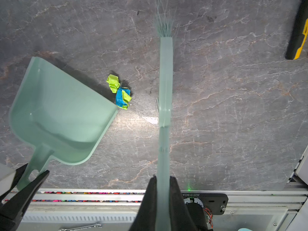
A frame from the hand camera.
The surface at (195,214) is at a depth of 30.8 cm.
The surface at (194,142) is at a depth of 27.8 cm.
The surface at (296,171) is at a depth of 35.3 cm.
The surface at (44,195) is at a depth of 36.7 cm.
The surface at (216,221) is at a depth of 38.2 cm.
